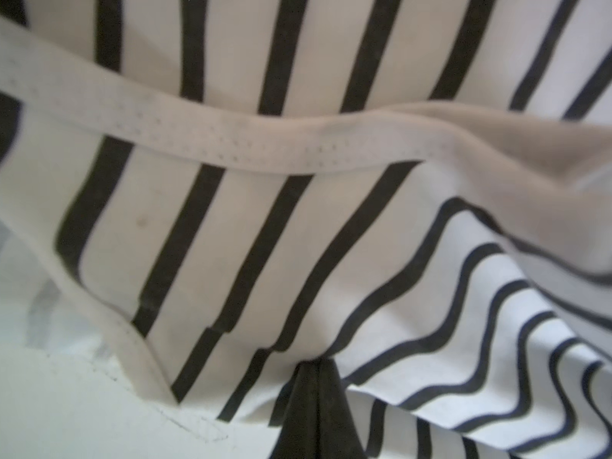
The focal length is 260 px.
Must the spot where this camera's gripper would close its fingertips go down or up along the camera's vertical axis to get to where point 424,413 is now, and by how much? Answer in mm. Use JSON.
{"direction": "down", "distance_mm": 22}

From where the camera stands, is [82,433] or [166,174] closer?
[166,174]

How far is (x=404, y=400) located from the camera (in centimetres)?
10.3

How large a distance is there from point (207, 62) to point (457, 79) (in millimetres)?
60

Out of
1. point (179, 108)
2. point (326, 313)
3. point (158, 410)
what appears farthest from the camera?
point (158, 410)

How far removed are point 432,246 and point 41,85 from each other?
108 millimetres

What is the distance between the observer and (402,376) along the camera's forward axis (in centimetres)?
10.0

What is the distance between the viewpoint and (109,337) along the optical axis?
0.087m

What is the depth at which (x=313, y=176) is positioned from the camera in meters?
0.074

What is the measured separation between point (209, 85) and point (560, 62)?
0.277 feet

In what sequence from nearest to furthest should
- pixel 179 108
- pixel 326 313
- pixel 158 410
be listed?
pixel 179 108 → pixel 326 313 → pixel 158 410

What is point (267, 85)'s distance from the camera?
64 mm

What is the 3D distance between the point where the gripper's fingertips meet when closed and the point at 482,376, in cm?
7.0

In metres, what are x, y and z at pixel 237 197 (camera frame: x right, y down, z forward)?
(-0.019, -0.008, 0.074)

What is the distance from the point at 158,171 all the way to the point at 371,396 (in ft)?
0.363

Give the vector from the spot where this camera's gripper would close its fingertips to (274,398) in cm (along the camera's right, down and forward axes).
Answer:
(-1.6, 0.8, 0.3)

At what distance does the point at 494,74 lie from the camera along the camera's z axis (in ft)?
0.196

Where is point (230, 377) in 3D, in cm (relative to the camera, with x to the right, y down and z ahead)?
(-2.7, 5.0, 9.4)

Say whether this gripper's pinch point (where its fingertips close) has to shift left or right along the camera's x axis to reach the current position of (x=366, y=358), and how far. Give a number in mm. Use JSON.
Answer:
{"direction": "right", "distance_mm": 19}

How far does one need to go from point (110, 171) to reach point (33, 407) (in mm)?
110

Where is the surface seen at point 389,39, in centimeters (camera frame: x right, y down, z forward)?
(2.0, -4.1, 5.9)

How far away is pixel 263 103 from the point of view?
6.6 cm

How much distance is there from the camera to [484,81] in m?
0.061

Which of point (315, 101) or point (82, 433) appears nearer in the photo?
point (315, 101)

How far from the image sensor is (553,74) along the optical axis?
60 mm

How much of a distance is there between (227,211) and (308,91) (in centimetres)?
3.8
